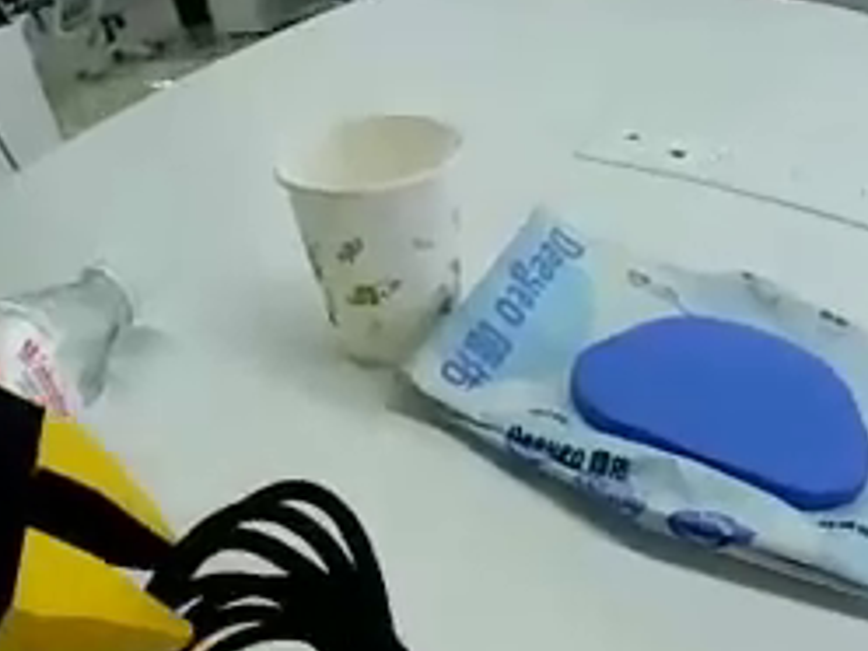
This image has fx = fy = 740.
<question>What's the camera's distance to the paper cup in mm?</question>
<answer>232</answer>
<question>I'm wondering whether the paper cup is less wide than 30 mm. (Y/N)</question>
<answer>N</answer>
